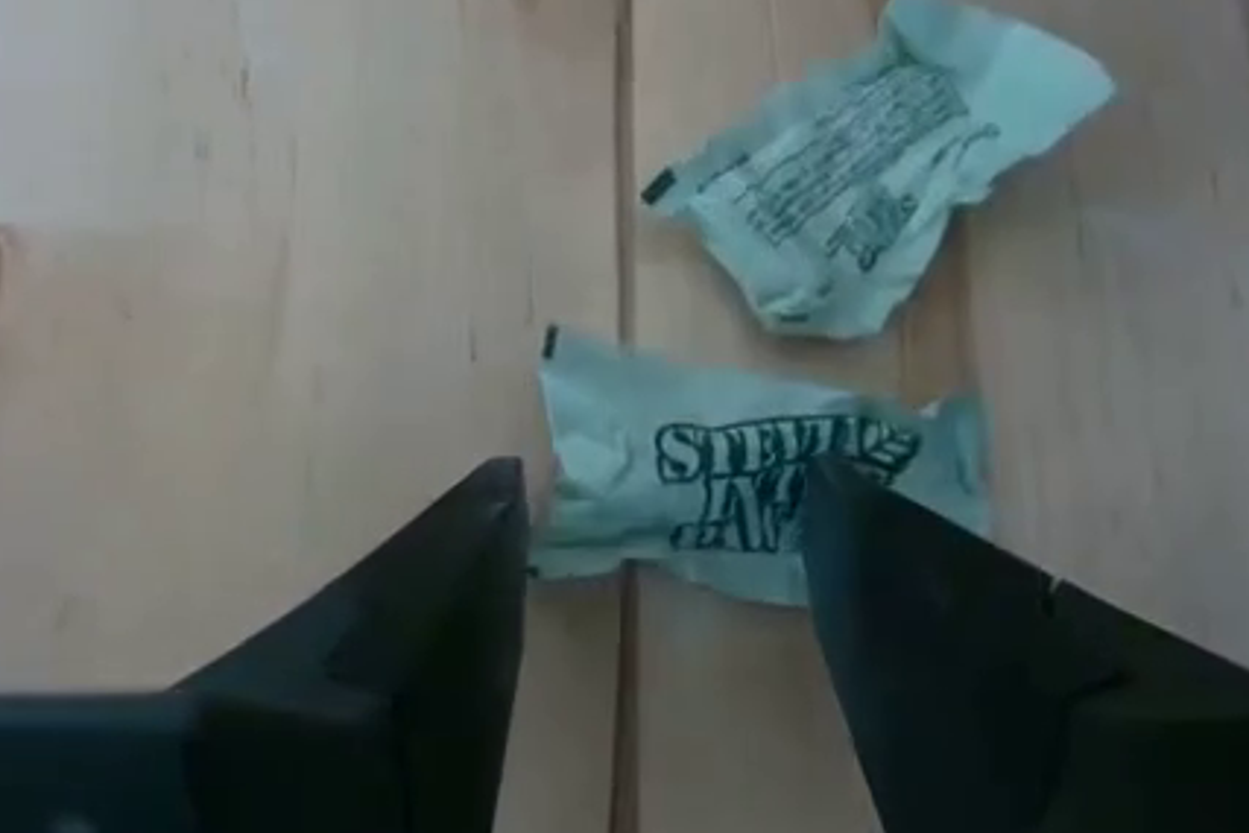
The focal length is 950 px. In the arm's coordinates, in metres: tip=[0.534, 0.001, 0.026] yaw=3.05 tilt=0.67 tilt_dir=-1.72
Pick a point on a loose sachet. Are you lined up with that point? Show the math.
Loose sachet: at (729, 480)
Spot straight below the gripper: (669, 501)
Offset right in the image: about 0.007 m
Offset up in the image: about 0.003 m
Image right, in the arm's axes = (cos(yaw), sin(yaw)) = (cos(3.05), sin(3.05)) = (-0.996, 0.091)
Image up, in the arm's axes = (-sin(yaw), cos(yaw)) = (-0.091, -0.996)
Move = offset right * image right + offset up * image up = 0.007 * (-0.996, 0.091) + 0.003 * (-0.091, -0.996) = (-0.007, -0.002) m
New position = tip + move = (0.534, 0.001) + (-0.007, -0.002) = (0.527, -0.001) m
Length of the move = sqrt((-0.007)^2 + (-0.002)^2) = 0.007 m
Lined up (within 0.02 m)? 0.007 < 0.02, so yes
